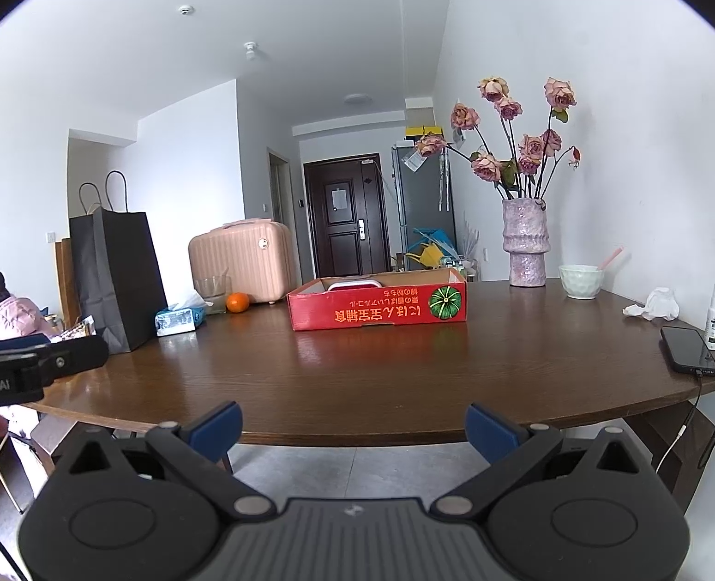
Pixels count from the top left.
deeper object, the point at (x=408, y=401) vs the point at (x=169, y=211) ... the point at (x=169, y=211)
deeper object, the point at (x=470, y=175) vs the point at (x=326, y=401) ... the point at (x=470, y=175)
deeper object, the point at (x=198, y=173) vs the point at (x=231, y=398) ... the point at (x=198, y=173)
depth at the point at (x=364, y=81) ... 3.4 m
